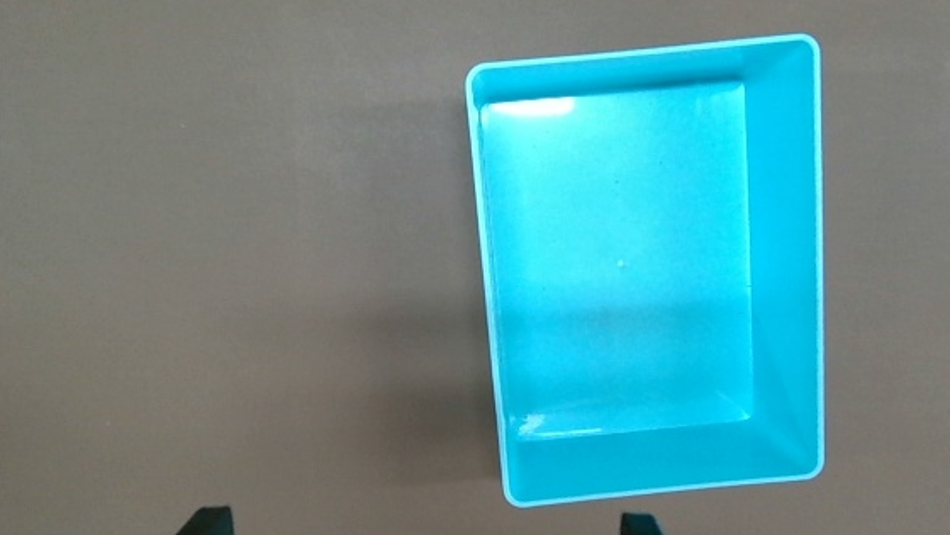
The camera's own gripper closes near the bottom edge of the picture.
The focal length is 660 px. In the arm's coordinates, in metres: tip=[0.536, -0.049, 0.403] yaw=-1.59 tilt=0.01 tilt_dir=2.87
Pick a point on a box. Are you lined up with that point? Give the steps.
Box: at (650, 267)
Where the gripper would land: (459, 300)
Offset right in the picture ≈ 0.164 m
Offset up in the picture ≈ 0.027 m
Picture right, in the arm's axes = (cos(yaw), sin(yaw)) = (cos(-1.59), sin(-1.59)) = (-0.019, -1.000)
Picture up, in the arm's axes = (-sin(yaw), cos(yaw)) = (1.000, -0.019)
Move = offset right × picture right + offset up × picture up = 0.164 × (-0.019, -1.000) + 0.027 × (1.000, -0.019) = (0.024, -0.165) m
New position = tip + move = (0.536, -0.049) + (0.024, -0.165) = (0.560, -0.214) m
Distance to move = √(0.024² + (-0.165)²) = 0.167 m
Lined up (within 0.02 m)? 0.167 ≥ 0.02, so no
